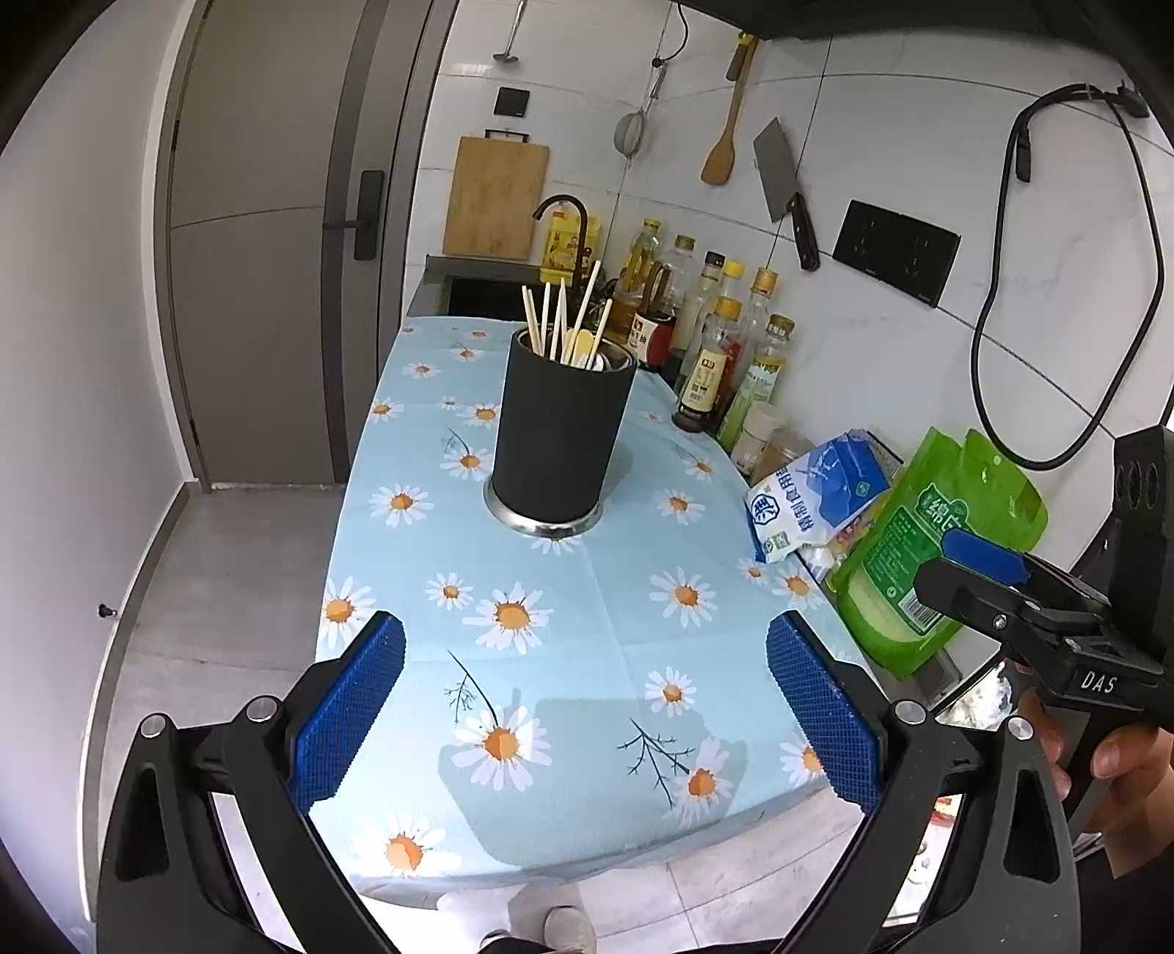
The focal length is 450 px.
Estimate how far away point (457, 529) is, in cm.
39.6
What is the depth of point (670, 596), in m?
0.387
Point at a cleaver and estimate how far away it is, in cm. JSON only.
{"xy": [772, 150], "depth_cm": 52.1}
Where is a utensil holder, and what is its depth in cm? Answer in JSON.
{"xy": [560, 412], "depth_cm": 34.6}
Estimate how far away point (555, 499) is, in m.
0.401
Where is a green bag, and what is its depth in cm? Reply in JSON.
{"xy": [952, 485], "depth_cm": 31.3}
